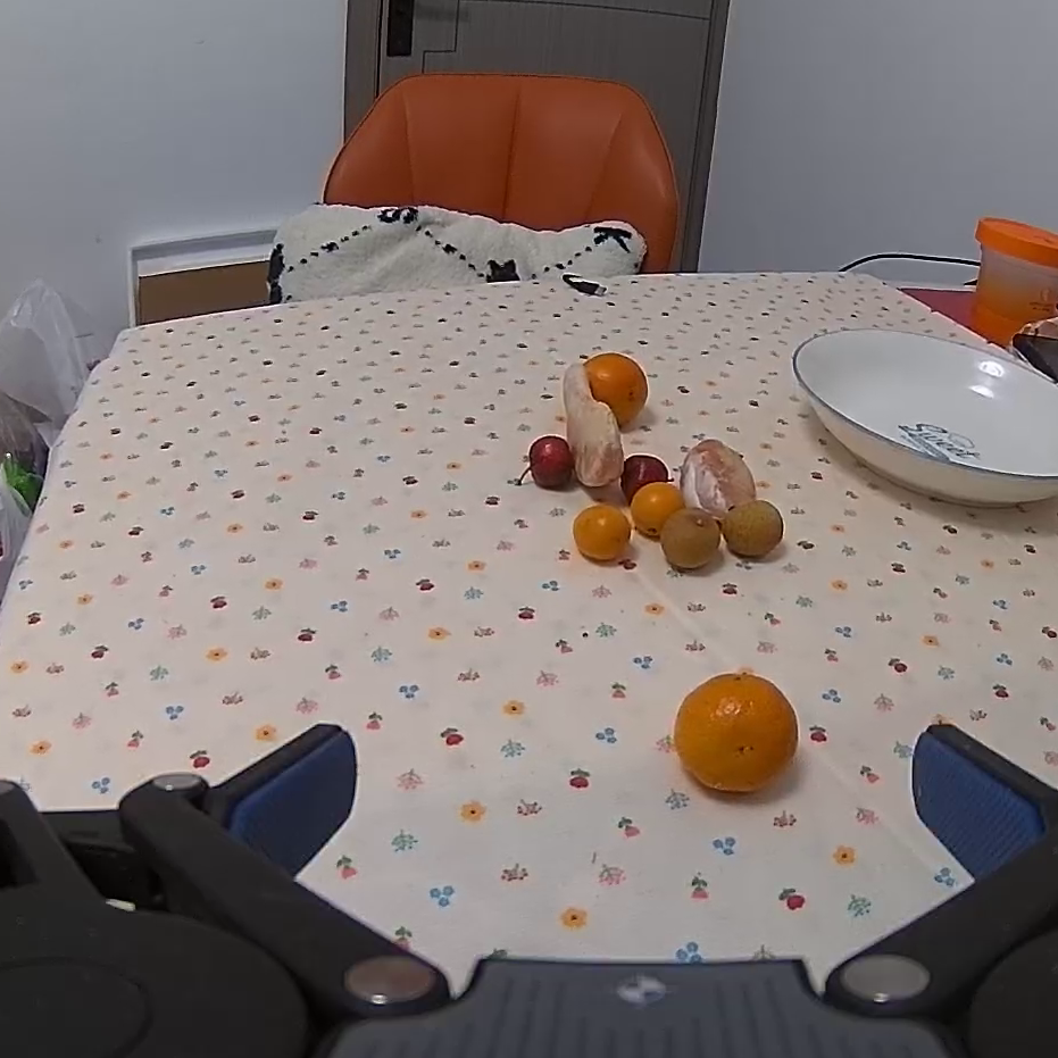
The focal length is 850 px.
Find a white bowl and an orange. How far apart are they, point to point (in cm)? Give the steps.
White bowl: pixel (959, 422), depth: about 53.7 cm
Orange: pixel (738, 724), depth: about 26.2 cm
Gap in the image plane: about 22.7 cm
Depth gap = 53.7 - 26.2 = 27.5 cm
Straight-line distance = sqrt(gap in the image plane^2 + depth gap^2) = sqrt(22.7^2 + 27.5^2) = 35.7 cm
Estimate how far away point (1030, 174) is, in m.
1.14
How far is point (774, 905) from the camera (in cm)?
23.9
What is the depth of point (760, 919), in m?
0.23
